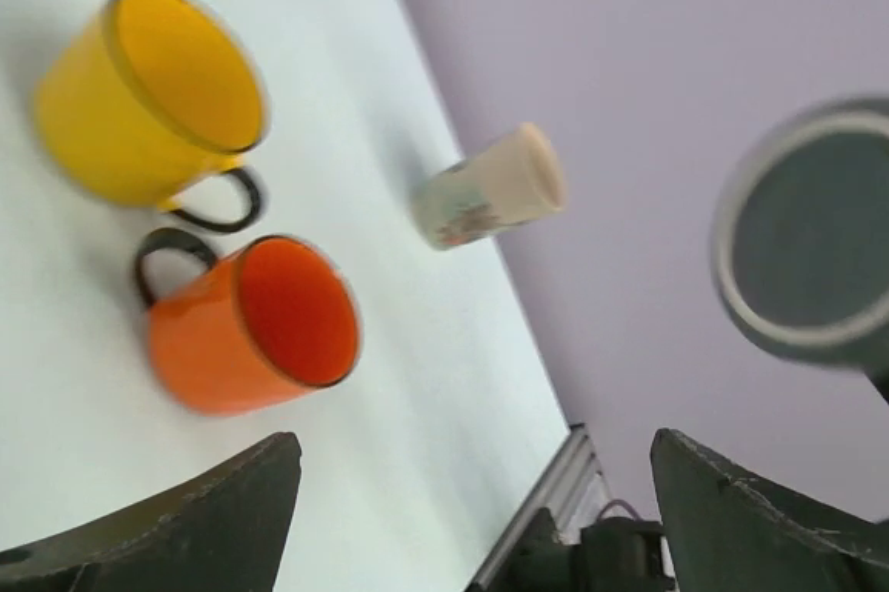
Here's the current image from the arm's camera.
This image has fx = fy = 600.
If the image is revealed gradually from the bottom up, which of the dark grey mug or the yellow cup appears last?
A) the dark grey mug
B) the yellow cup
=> B
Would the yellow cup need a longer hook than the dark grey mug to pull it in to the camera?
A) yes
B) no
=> A
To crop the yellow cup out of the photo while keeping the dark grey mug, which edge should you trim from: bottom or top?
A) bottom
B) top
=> B
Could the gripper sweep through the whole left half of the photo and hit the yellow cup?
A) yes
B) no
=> A
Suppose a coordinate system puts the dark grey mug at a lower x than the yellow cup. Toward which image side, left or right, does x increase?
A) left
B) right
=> A
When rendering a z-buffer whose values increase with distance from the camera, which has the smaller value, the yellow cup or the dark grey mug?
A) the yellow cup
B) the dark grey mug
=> B
